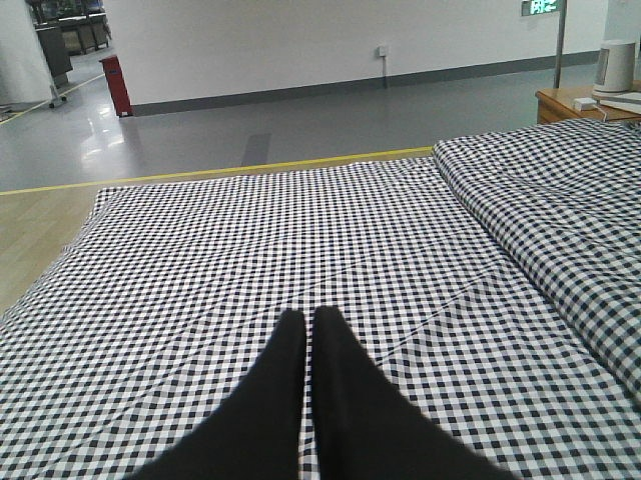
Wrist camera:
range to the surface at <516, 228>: 36.9 inches
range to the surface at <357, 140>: 132.5 inches
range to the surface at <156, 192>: 59.6 inches
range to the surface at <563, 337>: 28.6 inches
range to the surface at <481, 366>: 27.8 inches
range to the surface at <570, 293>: 29.6 inches
